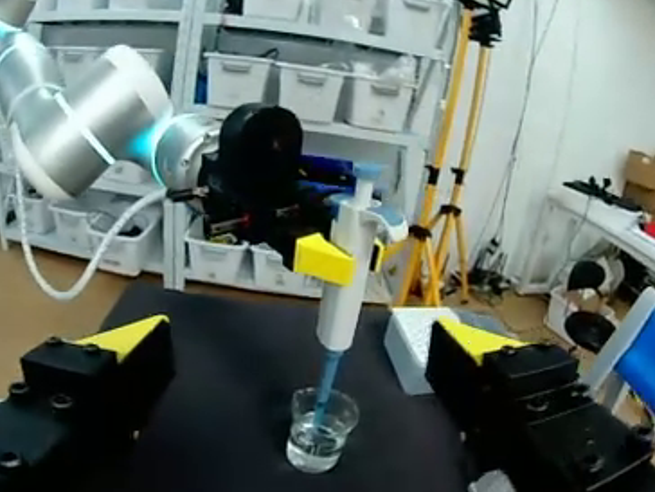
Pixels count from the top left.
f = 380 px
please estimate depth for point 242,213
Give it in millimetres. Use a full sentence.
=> Measured from the camera, point 242,213 is 293 millimetres away.
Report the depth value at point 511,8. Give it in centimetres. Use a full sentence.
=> The camera sees point 511,8 at a depth of 191.0 centimetres.
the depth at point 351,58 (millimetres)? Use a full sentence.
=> From the lens, point 351,58 is about 1891 millimetres away.
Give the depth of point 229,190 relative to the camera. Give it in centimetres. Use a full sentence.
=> From where the picture was taken, point 229,190 is about 29.2 centimetres away.
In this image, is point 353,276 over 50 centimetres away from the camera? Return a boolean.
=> False
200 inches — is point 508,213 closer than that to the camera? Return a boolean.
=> True
